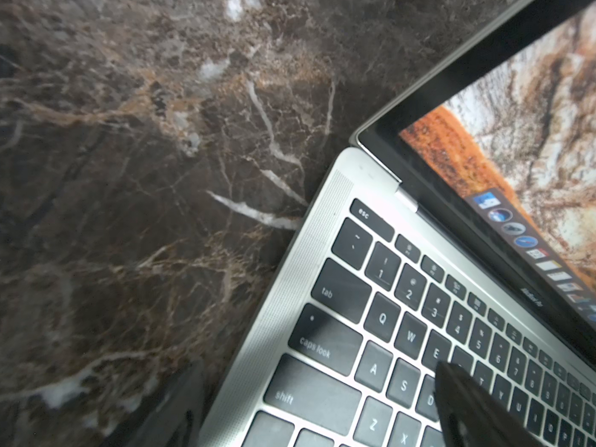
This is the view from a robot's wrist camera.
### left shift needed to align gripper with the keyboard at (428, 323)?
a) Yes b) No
b

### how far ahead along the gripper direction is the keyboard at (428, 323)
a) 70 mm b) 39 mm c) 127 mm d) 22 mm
b

